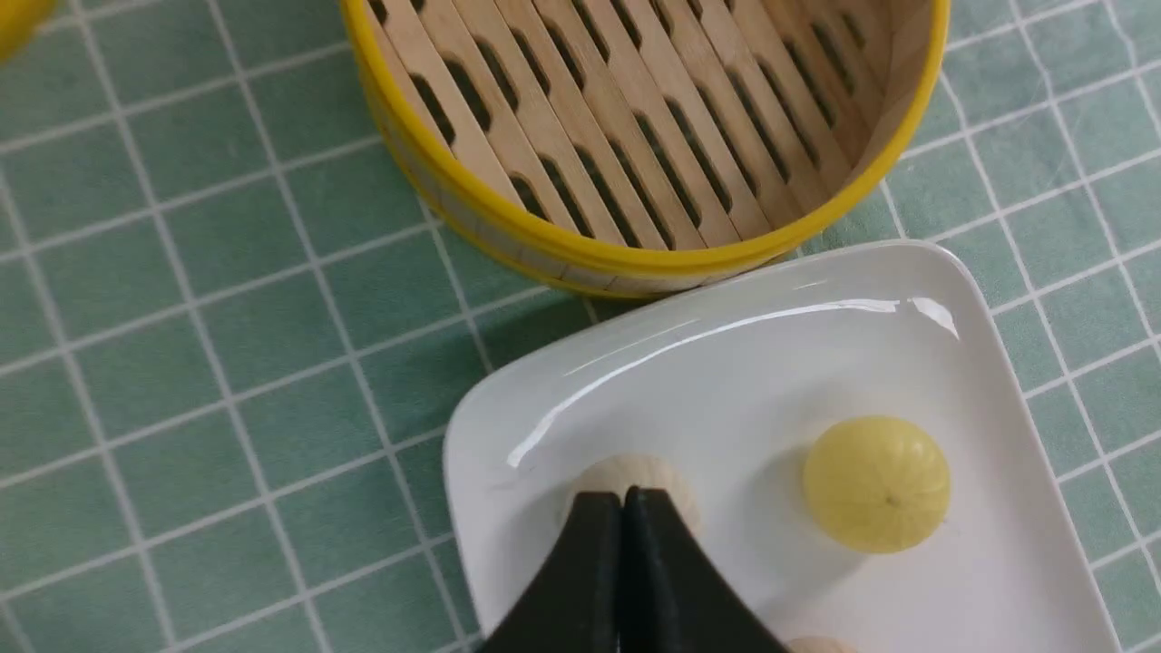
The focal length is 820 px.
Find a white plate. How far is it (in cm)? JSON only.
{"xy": [707, 382], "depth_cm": 33.3}
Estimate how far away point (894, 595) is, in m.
0.338
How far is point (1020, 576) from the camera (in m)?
0.344
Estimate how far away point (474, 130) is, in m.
0.304
